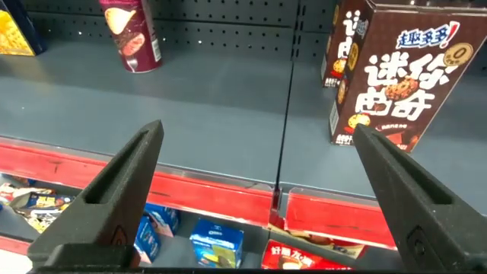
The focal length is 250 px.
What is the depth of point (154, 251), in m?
0.561
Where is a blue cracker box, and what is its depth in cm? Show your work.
Position in the image: (217, 240)
Edge pixels: (192, 241), (241, 248)
Size in the image = √((241 − 192)² + (248 − 241)²) = 49 px
Physical size ≈ 10.0 cm
Depth = focal length × physical size / size in the image = 250 × 10.0 / 49 = 51.0 cm
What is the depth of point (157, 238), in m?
0.581
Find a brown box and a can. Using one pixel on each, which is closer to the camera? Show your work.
Brown box: pixel (418, 40), depth ≈ 20.3 cm
Can: pixel (127, 12), depth ≈ 36.2 cm
Comparison: 20.3 < 36.2
Closer to the camera: brown box
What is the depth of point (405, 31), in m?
0.201
